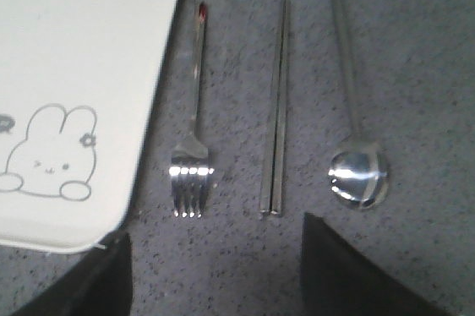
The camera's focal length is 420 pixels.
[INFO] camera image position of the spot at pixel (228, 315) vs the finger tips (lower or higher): Lower.
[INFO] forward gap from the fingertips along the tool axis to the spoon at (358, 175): 14.6 centimetres.
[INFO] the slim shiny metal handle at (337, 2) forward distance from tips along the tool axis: 25.9 centimetres.
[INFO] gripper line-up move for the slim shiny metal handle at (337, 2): Right 9.7 centimetres, then up 6.0 centimetres.
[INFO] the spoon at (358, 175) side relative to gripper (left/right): Right.
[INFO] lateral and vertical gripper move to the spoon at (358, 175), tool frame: Right 9.1 centimetres, then down 4.1 centimetres.
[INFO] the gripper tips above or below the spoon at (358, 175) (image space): Below.
